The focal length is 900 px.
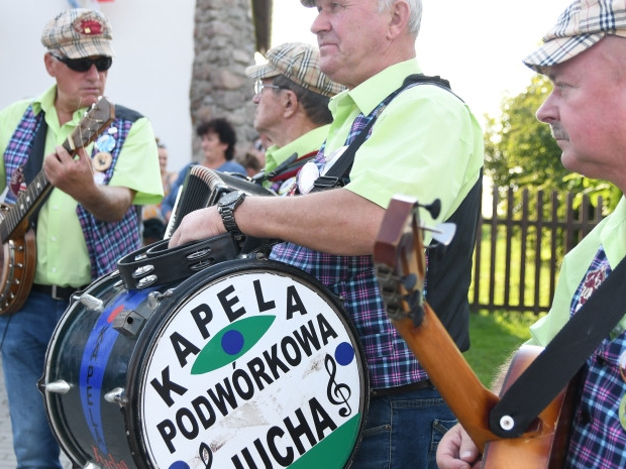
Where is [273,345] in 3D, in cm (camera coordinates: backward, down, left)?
(-208, 26, 9)

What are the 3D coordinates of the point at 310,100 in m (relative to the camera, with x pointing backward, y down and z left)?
(-3.23, -0.48, 0.01)

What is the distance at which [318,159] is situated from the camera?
7.83 feet

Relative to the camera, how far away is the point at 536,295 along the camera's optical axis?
38.8 ft

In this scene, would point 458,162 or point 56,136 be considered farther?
point 56,136

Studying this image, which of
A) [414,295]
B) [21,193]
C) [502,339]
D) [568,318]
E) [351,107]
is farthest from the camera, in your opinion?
[502,339]

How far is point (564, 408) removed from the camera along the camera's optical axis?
5.41 ft

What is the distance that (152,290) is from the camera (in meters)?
2.18

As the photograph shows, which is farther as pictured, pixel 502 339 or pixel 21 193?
pixel 502 339

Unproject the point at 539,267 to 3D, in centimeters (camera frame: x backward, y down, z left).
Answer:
(-1171, 43, -294)

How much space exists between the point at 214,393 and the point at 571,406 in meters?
0.79

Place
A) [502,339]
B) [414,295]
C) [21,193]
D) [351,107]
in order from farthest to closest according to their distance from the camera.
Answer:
[502,339] > [21,193] > [351,107] > [414,295]

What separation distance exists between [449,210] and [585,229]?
423 inches

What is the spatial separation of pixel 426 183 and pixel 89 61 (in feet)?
6.82

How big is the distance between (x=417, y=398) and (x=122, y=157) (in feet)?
6.06

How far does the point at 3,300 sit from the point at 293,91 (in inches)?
54.4

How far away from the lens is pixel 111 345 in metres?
2.20

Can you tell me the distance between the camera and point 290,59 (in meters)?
3.20

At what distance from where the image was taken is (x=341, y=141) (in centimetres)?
232

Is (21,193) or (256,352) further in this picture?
(21,193)

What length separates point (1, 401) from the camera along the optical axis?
689 centimetres

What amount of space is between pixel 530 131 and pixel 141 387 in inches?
829

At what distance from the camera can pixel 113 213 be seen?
3467 mm
